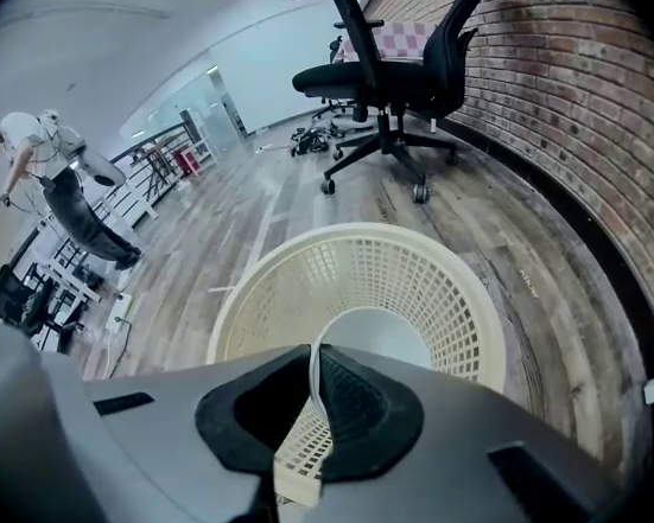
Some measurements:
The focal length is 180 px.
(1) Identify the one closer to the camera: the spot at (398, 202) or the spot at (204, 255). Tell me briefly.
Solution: That would be the spot at (398, 202).
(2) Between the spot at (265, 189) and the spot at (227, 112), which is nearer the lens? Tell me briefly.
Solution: The spot at (265, 189), it seems.
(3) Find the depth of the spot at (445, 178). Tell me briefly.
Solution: It's roughly 25.6 inches from the lens.
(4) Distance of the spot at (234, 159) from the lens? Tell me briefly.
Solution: Somewhere near 77.6 inches.
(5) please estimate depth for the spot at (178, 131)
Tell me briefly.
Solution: The spot at (178, 131) sits about 98.5 inches away.
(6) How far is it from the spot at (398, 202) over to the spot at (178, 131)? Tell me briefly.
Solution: I get 179.3 inches.
